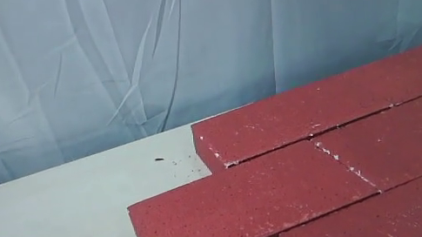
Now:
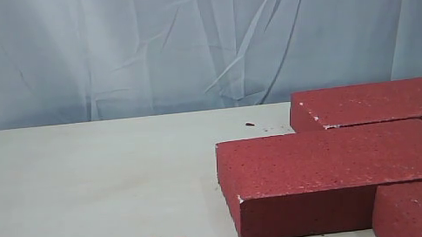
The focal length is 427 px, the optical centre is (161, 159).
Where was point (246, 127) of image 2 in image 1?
[156, 163]
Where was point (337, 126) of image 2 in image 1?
[236, 163]
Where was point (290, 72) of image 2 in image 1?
[186, 90]
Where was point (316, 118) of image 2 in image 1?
[216, 154]
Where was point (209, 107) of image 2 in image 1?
[116, 138]
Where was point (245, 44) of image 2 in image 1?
[138, 73]
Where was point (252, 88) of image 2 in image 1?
[153, 111]
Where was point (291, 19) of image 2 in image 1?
[176, 42]
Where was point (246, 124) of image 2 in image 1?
[155, 159]
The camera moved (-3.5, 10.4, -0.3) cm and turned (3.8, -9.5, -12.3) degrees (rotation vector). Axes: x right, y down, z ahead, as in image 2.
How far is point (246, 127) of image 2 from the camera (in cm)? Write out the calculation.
Match in image 1: (156, 163)
Lens distortion: small
Corrected for the turn = (156, 163) rotated by (-3.8, 9.5, 12.3) degrees = (223, 198)
Parallax in y = 198 − 127 = 71 px
Pixels from centre = 198 − 159 = 39 px
Depth = (focal length × move down − pixels from centre × move ahead) ÷ parallax = (427 × 10.4 − 39 × (-0.3)) ÷ 71 = (4440.8 − (-11.7)) ÷ 71 = 4452.5 ÷ 71 = 62.7 cm
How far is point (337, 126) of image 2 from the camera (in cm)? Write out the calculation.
Match in image 1: (236, 163)
Lens distortion: small
Corrected for the turn = (236, 163) rotated by (-3.8, 9.5, 12.3) degrees = (306, 217)
Parallax in y = 217 − 126 = 91 px
Pixels from centre = 217 − 159 = 58 px
Depth = (focal length × move down − pixels from centre × move ahead) ÷ parallax = (427 × 10.4 − 58 × (-0.3)) ÷ 91 = (4440.8 − (-17.4)) ÷ 91 = 4458.2 ÷ 91 = 49.0 cm
